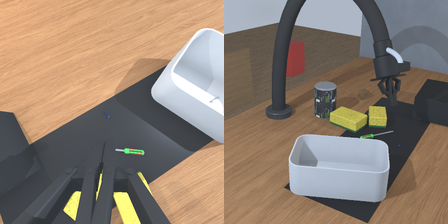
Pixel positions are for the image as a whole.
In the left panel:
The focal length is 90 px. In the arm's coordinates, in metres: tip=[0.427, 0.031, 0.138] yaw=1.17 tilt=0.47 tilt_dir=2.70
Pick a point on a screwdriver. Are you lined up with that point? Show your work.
Screwdriver: pixel (132, 151)
Spot straight below the gripper: (109, 134)
Gap right in the image ≈ 0.052 m
Gap up in the image ≈ -0.036 m
Image right, in the arm's axes = (cos(yaw), sin(yaw)) = (cos(1.17), sin(1.17)) = (0.390, 0.921)
Image up, in the arm's axes = (-sin(yaw), cos(yaw)) = (-0.921, 0.390)
Move = gap right × image right + gap up × image up = 0.052 × (0.390, 0.921) + (-0.036) × (-0.921, 0.390) = (0.053, 0.034) m
Goal = tip + move = (0.427, 0.031) + (0.053, 0.034) = (0.480, 0.065) m
Distance to move = √(0.053² + 0.034²) = 0.063 m
Lined up (within 0.02 m)? 0.063 ≥ 0.02, so no
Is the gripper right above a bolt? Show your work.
Bolt: pixel (214, 99)
Spot straight below the gripper: (109, 134)
Gap right in the image ≈ 0.262 m
Gap up in the image ≈ 0.085 m
Image right, in the arm's axes = (cos(yaw), sin(yaw)) = (cos(1.17), sin(1.17)) = (0.390, 0.921)
Image up, in the arm's axes = (-sin(yaw), cos(yaw)) = (-0.921, 0.390)
Move = gap right × image right + gap up × image up = 0.262 × (0.390, 0.921) + 0.085 × (-0.921, 0.390) = (0.024, 0.274) m
Goal = tip + move = (0.427, 0.031) + (0.024, 0.274) = (0.451, 0.305) m
Distance to move = √(0.024² + 0.274²) = 0.275 m
Lined up (within 0.02 m)? 0.275 ≥ 0.02, so no
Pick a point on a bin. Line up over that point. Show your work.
Bin: pixel (197, 80)
Spot straight below the gripper: (109, 134)
Gap right in the image ≈ 0.233 m
Gap up in the image ≈ 0.138 m
Image right, in the arm's axes = (cos(yaw), sin(yaw)) = (cos(1.17), sin(1.17)) = (0.390, 0.921)
Image up, in the arm's axes = (-sin(yaw), cos(yaw)) = (-0.921, 0.390)
Move = gap right × image right + gap up × image up = 0.233 × (0.390, 0.921) + 0.138 × (-0.921, 0.390) = (-0.036, 0.268) m
Goal = tip + move = (0.427, 0.031) + (-0.036, 0.268) = (0.391, 0.299) m
Distance to move = √((-0.036)² + 0.268²) = 0.270 m
Already lined up (within 0.02 m)? 0.270 ≥ 0.02, so no
